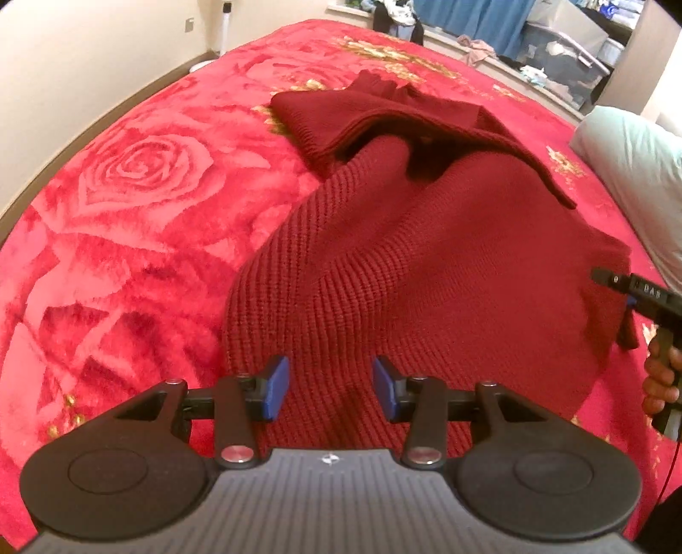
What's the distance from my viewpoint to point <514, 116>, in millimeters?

Approx. 771 mm.

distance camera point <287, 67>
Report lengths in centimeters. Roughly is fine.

Approx. 52 cm.

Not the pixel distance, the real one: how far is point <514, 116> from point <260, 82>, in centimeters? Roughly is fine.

Approx. 79 cm.

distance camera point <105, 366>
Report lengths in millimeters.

Approx. 163 mm.

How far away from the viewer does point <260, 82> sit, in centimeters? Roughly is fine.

Approx. 45 cm.

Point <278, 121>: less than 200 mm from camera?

No.

